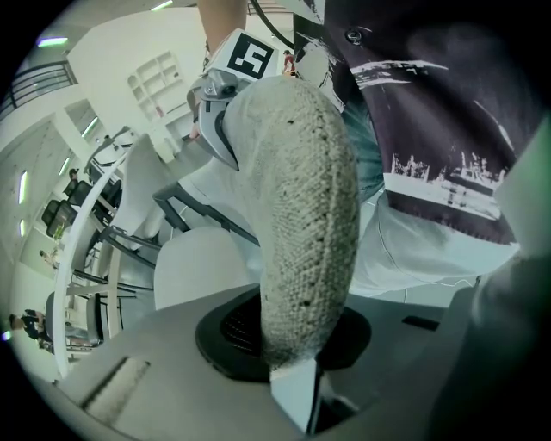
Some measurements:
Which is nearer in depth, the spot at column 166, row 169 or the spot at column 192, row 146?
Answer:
The spot at column 166, row 169 is in front.
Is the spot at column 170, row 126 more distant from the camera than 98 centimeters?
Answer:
Yes.
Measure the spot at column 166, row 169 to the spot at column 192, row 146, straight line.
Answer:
roughly 69 centimeters
